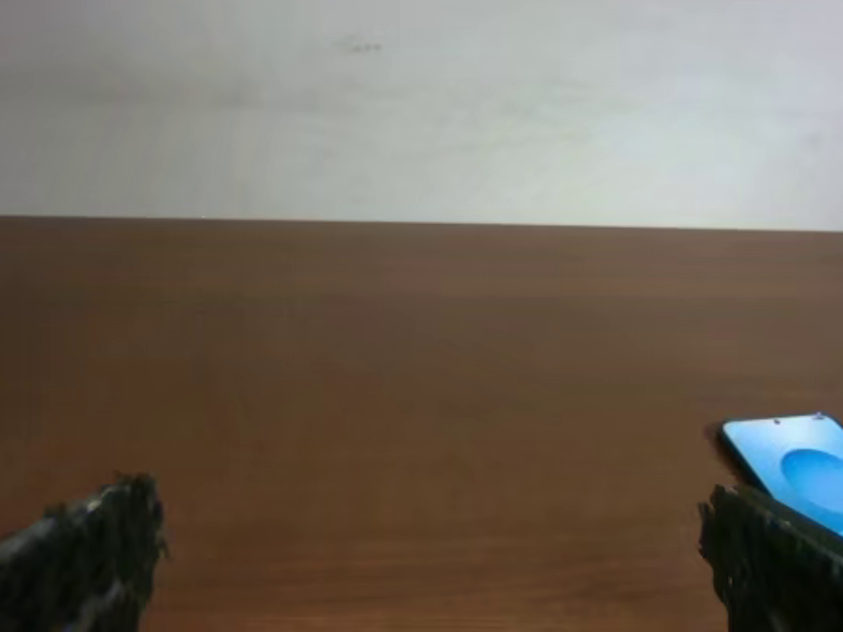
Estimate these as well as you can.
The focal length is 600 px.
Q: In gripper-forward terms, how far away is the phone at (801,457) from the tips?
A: 0.193 m
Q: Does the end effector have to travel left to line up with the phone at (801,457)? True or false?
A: False
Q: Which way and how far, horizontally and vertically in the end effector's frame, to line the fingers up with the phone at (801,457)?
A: 0.203 m to the right, then 0.156 m down
